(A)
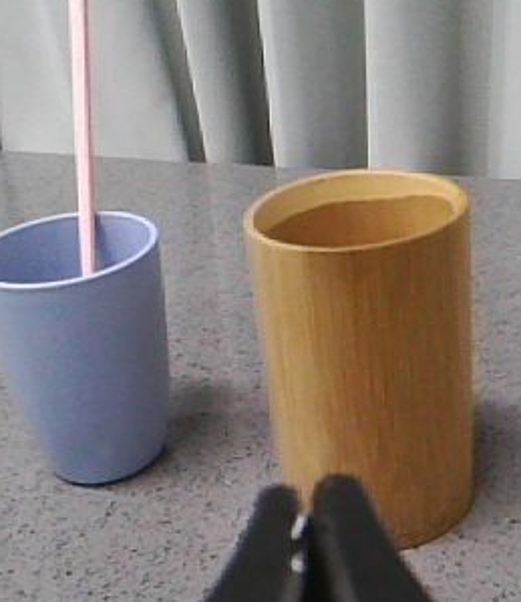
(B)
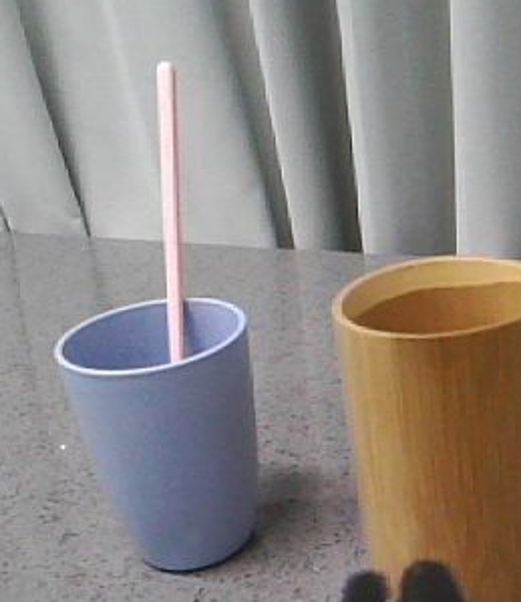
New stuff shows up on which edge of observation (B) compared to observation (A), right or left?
left

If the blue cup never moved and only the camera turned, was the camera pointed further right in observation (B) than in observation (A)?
no

